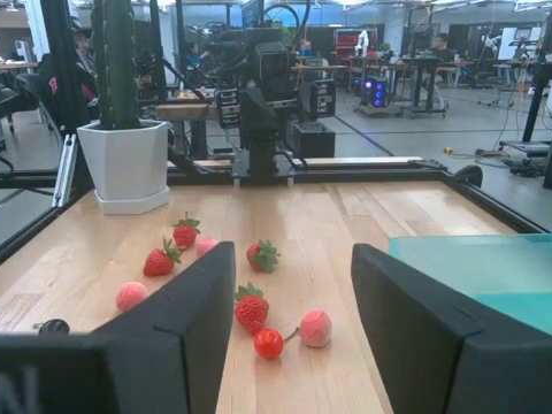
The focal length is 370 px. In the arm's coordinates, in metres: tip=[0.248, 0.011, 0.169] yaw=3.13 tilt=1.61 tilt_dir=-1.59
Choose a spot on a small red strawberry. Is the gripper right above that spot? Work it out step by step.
Small red strawberry: at (159, 263)
Going straight down, the gripper lands: below the picture
Gap right in the picture ~ -0.133 m
Gap up in the picture ~ 0.302 m
Picture right, in the arm's axes = (cos(yaw), sin(yaw)) = (cos(3.13), sin(3.13)) = (-1.000, 0.012)
Picture up, in the arm's axes = (-sin(yaw), cos(yaw)) = (-0.012, -1.000)
Move = gap right * picture right + gap up * picture up = -0.133 * (-1.000, 0.012) + 0.302 * (-0.012, -1.000) = (0.129, -0.304) m
New position = tip + move = (0.248, 0.011) + (0.129, -0.304) = (0.377, -0.293) m
Length of the move = sqrt(0.129**2 + (-0.304)**2) = 0.330 m
Lined up (within 0.02 m)? 0.330 >= 0.02, so no
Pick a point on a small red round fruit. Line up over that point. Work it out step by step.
Small red round fruit: at (268, 338)
Going straight down, the gripper lands: below the picture
Gap right in the picture ~ -0.006 m
Gap up in the picture ~ 0.169 m
Picture right, in the arm's axes = (cos(yaw), sin(yaw)) = (cos(3.13), sin(3.13)) = (-1.000, 0.012)
Picture up, in the arm's axes = (-sin(yaw), cos(yaw)) = (-0.012, -1.000)
Move = gap right * picture right + gap up * picture up = -0.006 * (-1.000, 0.012) + 0.169 * (-0.012, -1.000) = (0.004, -0.169) m
New position = tip + move = (0.248, 0.011) + (0.004, -0.169) = (0.252, -0.158) m
Length of the move = sqrt(0.004**2 + (-0.169)**2) = 0.169 m
Lined up before the move (within 0.02 m)? 0.169 >= 0.02, so no
